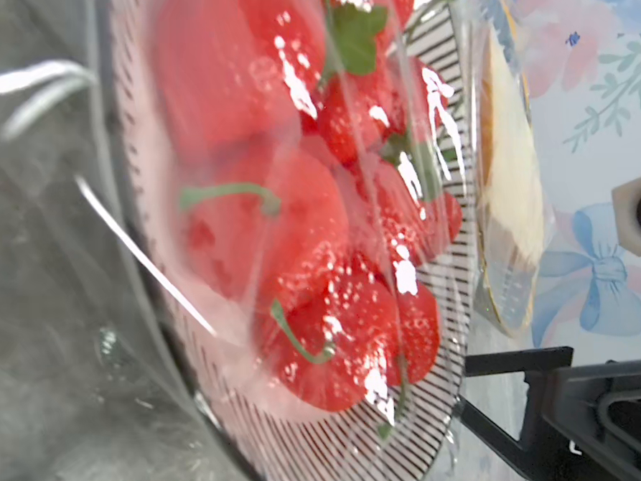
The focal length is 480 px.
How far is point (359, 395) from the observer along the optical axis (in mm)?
134

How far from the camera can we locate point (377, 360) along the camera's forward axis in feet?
0.458

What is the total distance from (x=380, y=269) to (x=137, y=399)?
0.073 meters

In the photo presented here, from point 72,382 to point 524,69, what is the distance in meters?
0.629

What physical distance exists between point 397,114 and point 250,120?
67mm

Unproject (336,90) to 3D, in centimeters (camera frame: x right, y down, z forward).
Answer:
(0.3, -3.5, 12.7)

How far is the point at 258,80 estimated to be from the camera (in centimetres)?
10.4

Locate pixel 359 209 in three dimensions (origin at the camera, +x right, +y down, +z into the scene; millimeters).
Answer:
(9, -7, 133)

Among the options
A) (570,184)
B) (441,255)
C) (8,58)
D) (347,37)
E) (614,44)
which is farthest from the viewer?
(570,184)

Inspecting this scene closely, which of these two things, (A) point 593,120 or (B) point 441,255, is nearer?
(B) point 441,255

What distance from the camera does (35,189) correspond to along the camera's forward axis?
93 mm

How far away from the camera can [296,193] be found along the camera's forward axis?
0.111 meters

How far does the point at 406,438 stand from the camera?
167 mm

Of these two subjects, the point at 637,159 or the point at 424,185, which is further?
the point at 637,159

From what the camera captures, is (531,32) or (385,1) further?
(531,32)

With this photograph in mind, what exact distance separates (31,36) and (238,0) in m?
0.044

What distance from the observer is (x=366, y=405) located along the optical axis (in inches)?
5.56

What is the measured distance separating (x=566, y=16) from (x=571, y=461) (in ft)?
1.626

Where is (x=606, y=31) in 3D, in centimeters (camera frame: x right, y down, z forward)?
(29.1, -20.2, 58.0)

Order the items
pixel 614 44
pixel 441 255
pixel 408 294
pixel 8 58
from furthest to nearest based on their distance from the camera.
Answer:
pixel 614 44 > pixel 441 255 > pixel 408 294 > pixel 8 58

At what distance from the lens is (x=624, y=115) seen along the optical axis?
58.5 centimetres

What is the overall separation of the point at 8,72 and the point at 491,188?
0.767 feet

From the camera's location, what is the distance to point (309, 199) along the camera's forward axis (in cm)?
11.4
